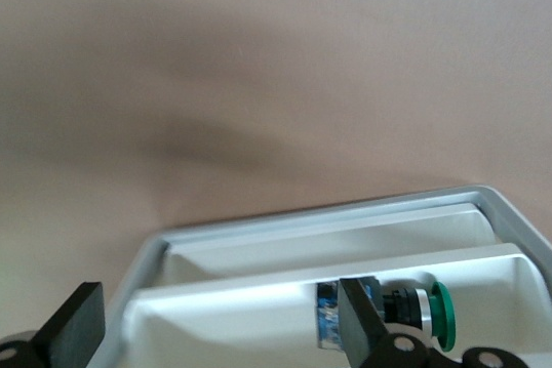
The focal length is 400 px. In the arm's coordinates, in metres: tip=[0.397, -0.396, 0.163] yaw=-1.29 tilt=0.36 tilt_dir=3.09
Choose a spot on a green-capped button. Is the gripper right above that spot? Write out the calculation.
Green-capped button: at (421, 314)
Where the gripper would land: (260, 128)
Error right in the picture ≈ 0.105 m
Error up in the picture ≈ -0.069 m
Picture right, in the arm's axes = (cos(yaw), sin(yaw)) = (cos(-1.29), sin(-1.29)) = (0.277, -0.961)
Picture up, in the arm's axes = (-sin(yaw), cos(yaw)) = (0.961, 0.277)
Move = error right × picture right + error up × picture up = 0.105 × (0.277, -0.961) + (-0.069) × (0.961, 0.277) = (-0.037, -0.120) m
Goal = tip + move = (0.397, -0.396) + (-0.037, -0.120) = (0.360, -0.516) m
Distance to move = √((-0.037)² + (-0.120)²) = 0.126 m
Lined up (within 0.02 m)? 0.126 ≥ 0.02, so no
